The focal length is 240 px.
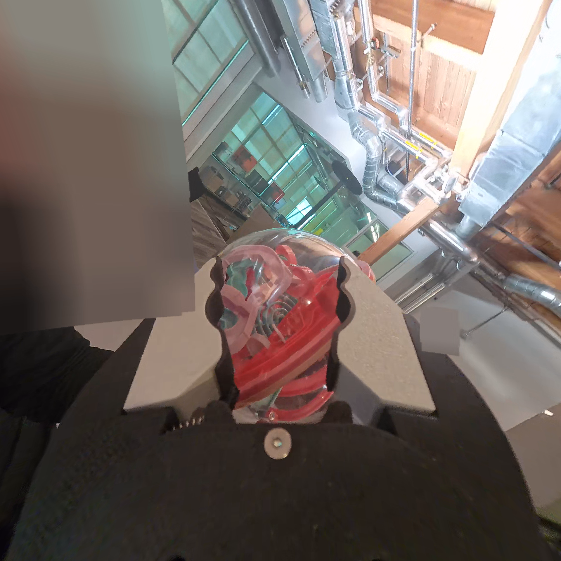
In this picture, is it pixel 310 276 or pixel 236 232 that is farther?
pixel 236 232

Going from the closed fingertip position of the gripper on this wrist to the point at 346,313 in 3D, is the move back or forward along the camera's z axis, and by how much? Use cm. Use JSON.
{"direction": "back", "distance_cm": 5.2}

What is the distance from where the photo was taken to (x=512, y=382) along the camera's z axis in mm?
3715

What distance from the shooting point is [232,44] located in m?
4.444

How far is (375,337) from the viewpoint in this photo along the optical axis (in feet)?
0.262

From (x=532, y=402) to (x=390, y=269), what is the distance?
9.341 ft

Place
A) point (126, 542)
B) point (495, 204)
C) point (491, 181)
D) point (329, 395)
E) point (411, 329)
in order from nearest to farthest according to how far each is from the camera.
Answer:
point (126, 542), point (411, 329), point (329, 395), point (491, 181), point (495, 204)

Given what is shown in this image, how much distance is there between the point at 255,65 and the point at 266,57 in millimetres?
530

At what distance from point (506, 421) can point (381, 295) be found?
5.448 meters

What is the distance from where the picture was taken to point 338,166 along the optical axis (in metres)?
2.215

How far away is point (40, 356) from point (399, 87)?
175.70 inches

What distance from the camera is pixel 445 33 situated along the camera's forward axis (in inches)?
78.13

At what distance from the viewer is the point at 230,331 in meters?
0.142

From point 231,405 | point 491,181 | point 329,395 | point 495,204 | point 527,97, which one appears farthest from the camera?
point 495,204

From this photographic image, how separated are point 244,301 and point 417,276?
4999 millimetres

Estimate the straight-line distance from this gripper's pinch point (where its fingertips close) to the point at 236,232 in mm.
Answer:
4288

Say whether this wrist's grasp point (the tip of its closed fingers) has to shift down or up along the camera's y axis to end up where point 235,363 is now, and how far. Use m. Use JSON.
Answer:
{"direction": "down", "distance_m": 0.063}

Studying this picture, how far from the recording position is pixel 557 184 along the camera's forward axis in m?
2.415

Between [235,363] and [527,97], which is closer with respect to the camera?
[235,363]

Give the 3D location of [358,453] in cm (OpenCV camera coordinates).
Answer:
(1.6, 3.5, 4.8)

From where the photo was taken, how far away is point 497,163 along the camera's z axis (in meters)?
1.693

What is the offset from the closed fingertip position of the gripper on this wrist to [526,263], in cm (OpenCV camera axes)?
(351.5, -22.1, 321.7)

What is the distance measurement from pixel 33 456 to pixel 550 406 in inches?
221.24

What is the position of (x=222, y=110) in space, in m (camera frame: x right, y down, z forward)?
(-1.211, -3.523, 4.888)

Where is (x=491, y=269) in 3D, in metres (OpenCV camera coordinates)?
(2.842, -0.144, 3.173)

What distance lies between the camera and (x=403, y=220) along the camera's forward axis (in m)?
3.010

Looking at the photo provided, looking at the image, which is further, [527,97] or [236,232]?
[236,232]
